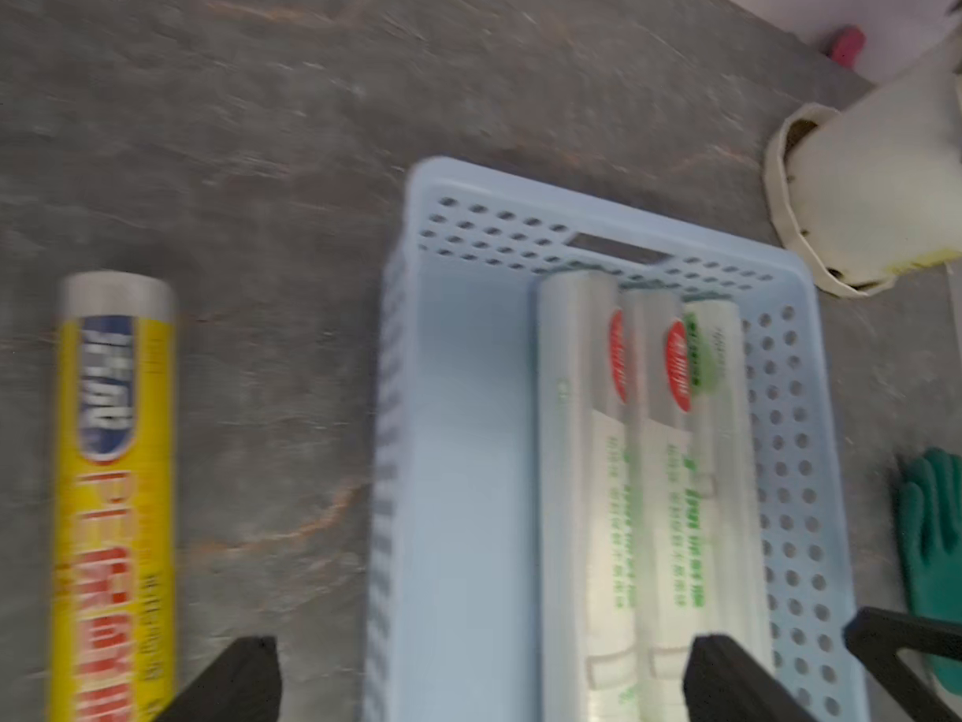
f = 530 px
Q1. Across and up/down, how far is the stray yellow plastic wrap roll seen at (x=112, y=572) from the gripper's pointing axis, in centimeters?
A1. In gripper coordinates, pointing the fingers straight at the stray yellow plastic wrap roll seen at (x=112, y=572) calls for a shift of 13.3 cm left and 6.6 cm down.

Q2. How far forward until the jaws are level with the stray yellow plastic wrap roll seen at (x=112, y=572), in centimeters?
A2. For the fingertips to be even with the stray yellow plastic wrap roll seen at (x=112, y=572), the arm must advance 8.1 cm.

